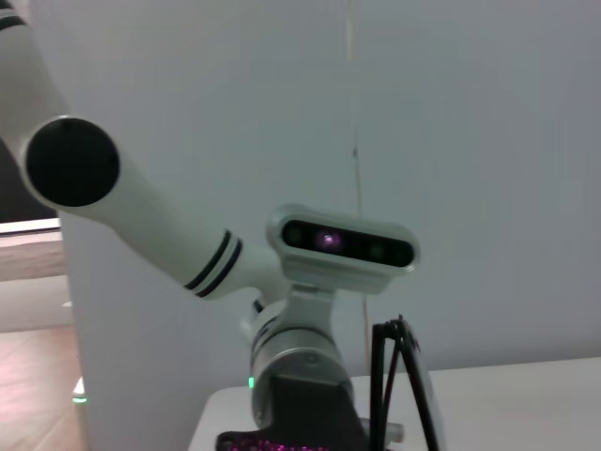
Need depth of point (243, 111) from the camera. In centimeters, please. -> 66.9 centimeters.
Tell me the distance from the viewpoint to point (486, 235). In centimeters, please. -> 72.7 centimeters.
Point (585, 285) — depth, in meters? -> 0.758 meters.
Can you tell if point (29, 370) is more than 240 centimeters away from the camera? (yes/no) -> Yes.
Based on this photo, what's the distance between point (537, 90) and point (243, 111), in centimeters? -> 35.4 centimeters.
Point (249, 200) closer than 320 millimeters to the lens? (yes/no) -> No.
